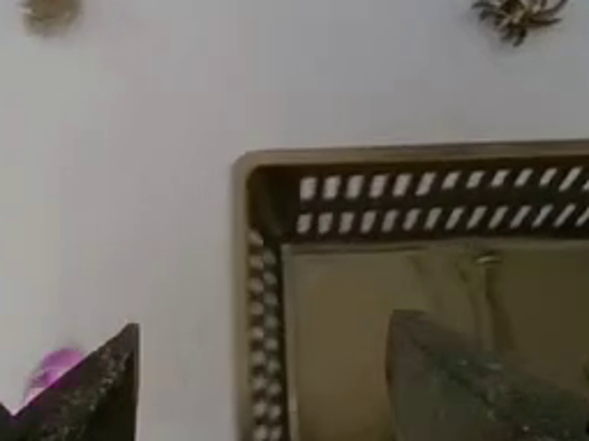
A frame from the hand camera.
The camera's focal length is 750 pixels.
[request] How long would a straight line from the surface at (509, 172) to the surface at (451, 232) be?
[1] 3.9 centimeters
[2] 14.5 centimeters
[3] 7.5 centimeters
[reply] 1
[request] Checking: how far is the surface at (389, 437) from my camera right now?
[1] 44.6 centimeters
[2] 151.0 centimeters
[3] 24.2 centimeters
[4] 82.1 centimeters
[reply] 3
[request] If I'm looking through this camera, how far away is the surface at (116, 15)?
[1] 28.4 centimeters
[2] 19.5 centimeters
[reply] 1
